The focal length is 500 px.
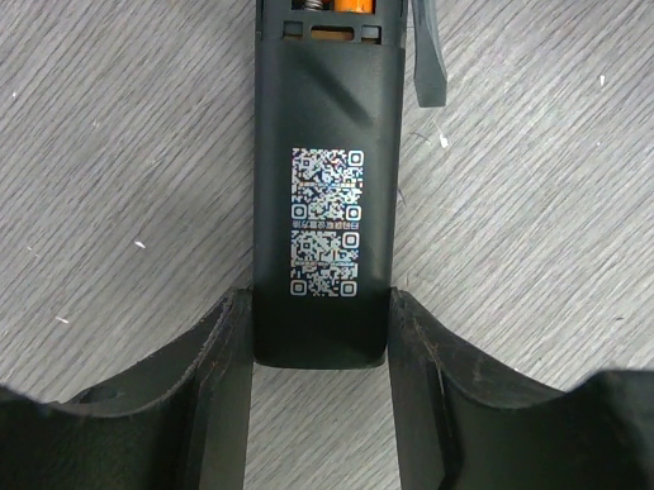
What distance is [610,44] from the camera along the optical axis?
0.140 metres

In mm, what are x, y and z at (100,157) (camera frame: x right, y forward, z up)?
(-65, 143, 25)

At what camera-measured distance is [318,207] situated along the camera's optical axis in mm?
132

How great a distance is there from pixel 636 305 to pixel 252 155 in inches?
5.10

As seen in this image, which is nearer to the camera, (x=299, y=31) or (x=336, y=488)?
(x=299, y=31)

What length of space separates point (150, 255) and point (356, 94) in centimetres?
7.7

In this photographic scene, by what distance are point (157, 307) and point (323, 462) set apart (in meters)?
0.074

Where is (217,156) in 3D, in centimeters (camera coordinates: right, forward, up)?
(-3.2, 14.4, 2.6)

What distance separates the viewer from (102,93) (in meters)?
0.140

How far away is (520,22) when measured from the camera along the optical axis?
13.8 cm

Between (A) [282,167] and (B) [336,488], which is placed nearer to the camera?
(A) [282,167]

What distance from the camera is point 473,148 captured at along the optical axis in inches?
5.73

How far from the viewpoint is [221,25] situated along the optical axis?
0.449 feet

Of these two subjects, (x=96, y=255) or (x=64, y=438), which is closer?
(x=64, y=438)

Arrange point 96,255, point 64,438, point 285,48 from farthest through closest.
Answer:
point 96,255 > point 285,48 > point 64,438

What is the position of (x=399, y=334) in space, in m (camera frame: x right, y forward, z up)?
(0.018, 0.121, -0.022)

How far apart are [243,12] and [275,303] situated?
0.265 feet

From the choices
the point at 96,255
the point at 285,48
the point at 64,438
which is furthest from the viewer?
the point at 96,255

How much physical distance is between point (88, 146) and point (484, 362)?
121 millimetres

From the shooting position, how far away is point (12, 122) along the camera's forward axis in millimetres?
141

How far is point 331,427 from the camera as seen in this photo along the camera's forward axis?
161 mm

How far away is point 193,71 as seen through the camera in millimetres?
139

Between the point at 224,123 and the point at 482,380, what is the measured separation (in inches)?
3.96
